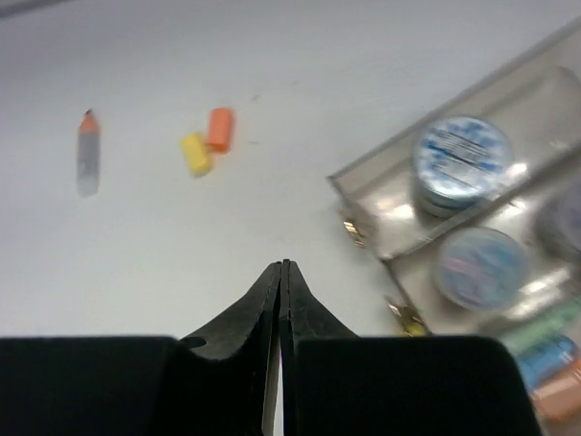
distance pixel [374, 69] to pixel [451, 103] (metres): 0.08
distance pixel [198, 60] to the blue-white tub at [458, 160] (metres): 0.31
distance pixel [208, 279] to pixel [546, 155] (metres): 0.32
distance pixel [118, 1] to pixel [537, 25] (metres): 0.48
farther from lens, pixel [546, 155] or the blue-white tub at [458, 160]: pixel [546, 155]
